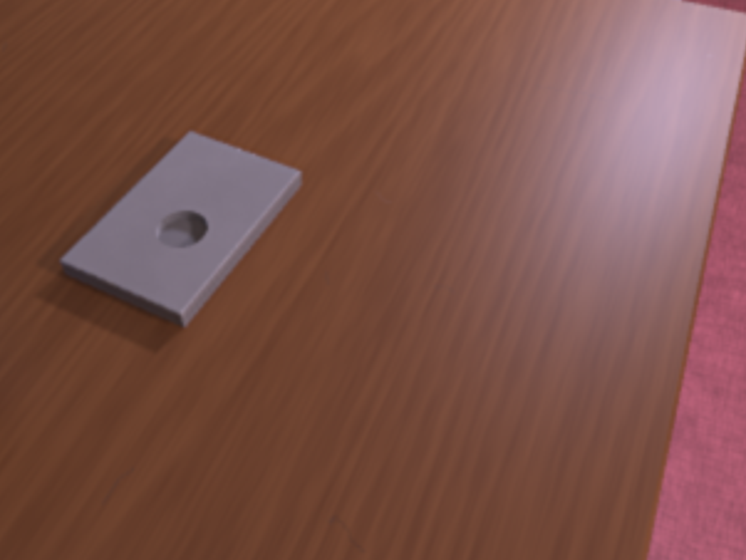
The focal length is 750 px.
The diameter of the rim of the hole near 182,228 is 2.0 cm.
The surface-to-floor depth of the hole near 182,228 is 0.5 cm.
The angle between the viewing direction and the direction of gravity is 41 deg.
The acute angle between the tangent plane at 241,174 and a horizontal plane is 0 deg.
